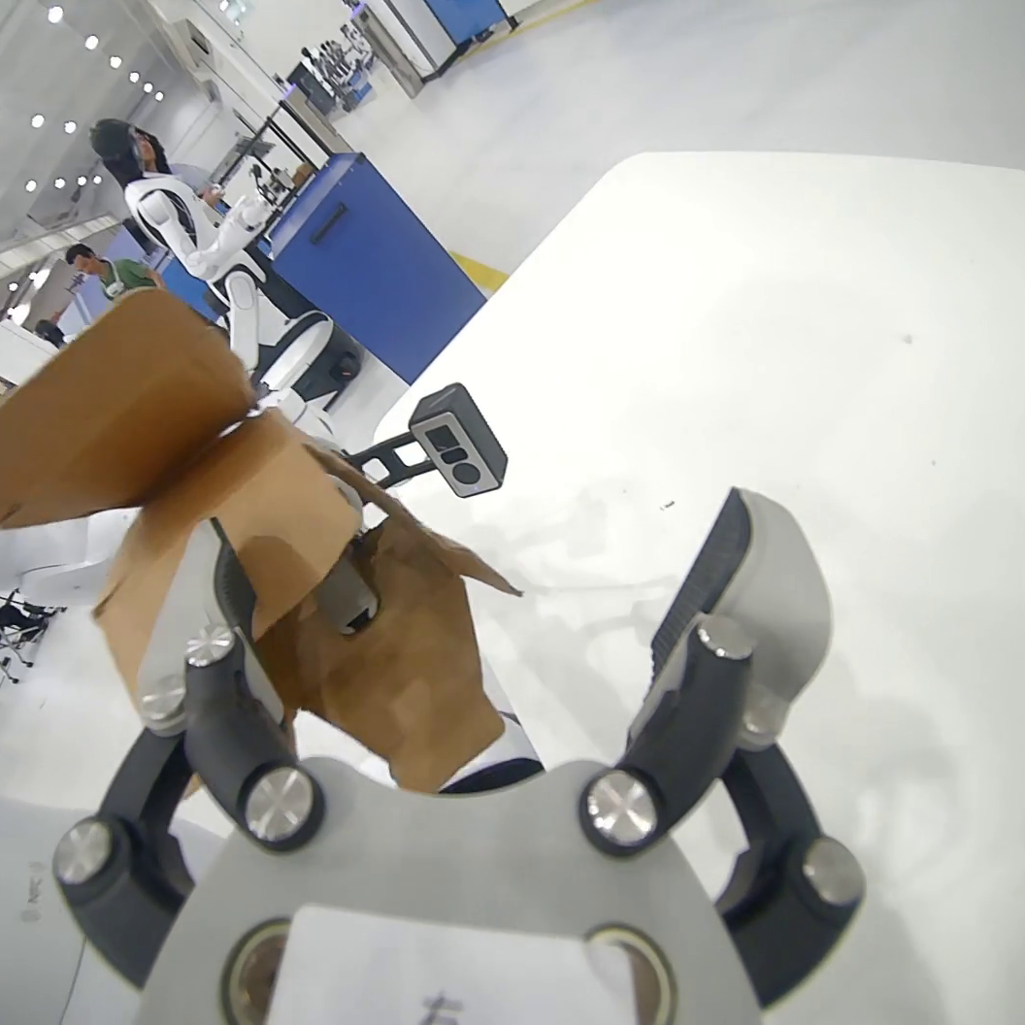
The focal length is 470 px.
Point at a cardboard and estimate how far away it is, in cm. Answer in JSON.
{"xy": [136, 414], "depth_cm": 12.3}
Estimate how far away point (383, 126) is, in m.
5.382
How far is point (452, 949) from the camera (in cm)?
4.4
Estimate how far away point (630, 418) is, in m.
0.457
